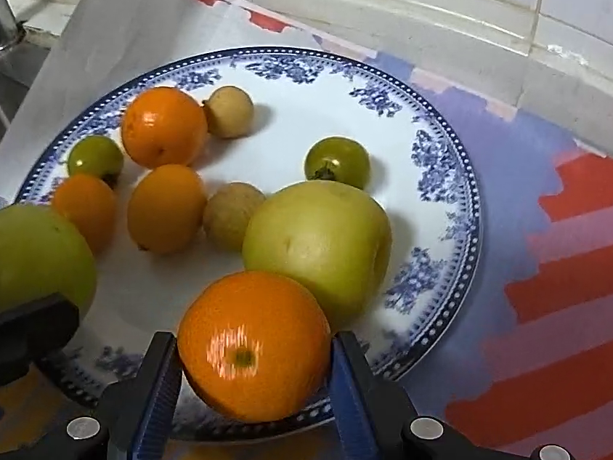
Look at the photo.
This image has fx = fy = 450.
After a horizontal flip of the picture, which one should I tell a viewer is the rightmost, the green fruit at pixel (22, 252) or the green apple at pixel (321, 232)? the green fruit
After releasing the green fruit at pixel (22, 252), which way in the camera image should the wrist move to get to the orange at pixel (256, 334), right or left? right
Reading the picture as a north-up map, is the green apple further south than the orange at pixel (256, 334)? no
